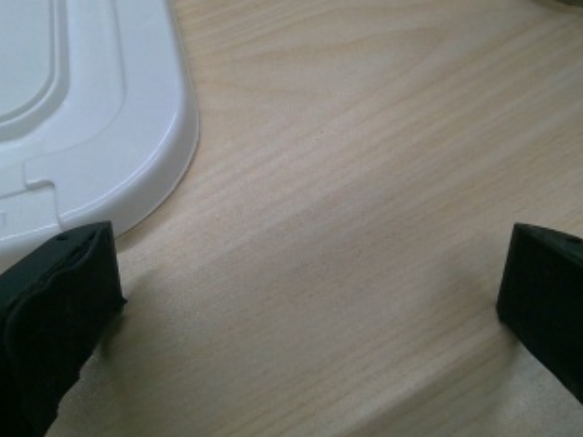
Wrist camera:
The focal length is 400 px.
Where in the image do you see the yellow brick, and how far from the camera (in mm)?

no yellow brick in view

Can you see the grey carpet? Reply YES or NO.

NO

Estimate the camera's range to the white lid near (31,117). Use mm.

109

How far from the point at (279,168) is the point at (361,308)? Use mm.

46

